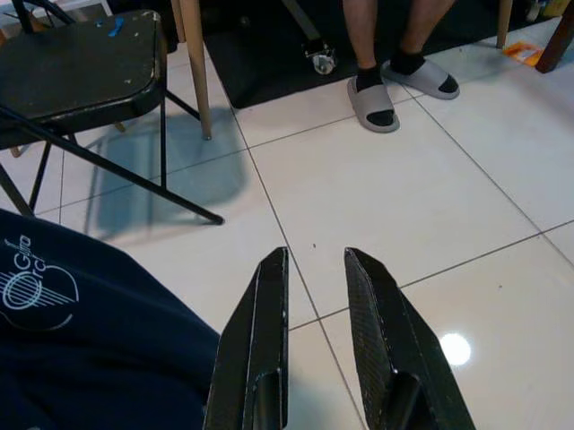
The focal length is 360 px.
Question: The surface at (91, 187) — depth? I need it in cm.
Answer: 104.6

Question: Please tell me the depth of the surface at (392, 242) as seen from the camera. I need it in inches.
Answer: 34.5

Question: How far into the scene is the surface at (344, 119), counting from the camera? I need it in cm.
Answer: 112.6

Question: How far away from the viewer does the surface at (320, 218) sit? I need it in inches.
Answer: 36.6

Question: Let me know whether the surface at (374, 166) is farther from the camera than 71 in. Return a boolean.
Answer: false

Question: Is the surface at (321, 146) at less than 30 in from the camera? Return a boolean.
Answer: false

